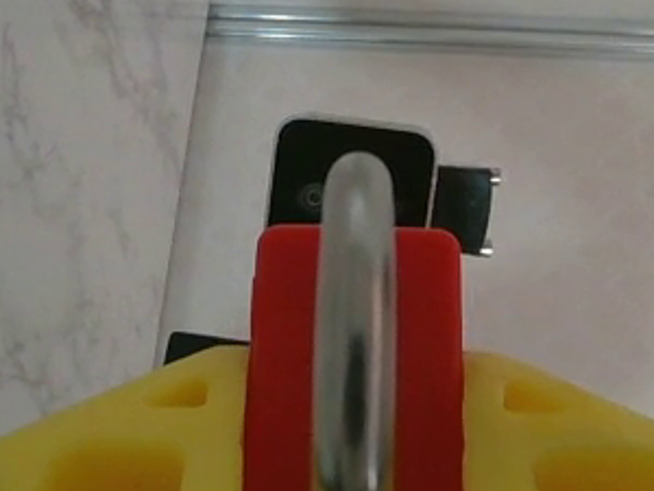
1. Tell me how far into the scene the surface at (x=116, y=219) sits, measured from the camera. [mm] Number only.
635
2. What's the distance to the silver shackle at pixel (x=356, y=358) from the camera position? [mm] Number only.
68
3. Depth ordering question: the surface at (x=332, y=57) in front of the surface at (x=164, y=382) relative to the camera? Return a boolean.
false
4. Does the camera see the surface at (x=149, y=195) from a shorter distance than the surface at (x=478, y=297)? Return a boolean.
true
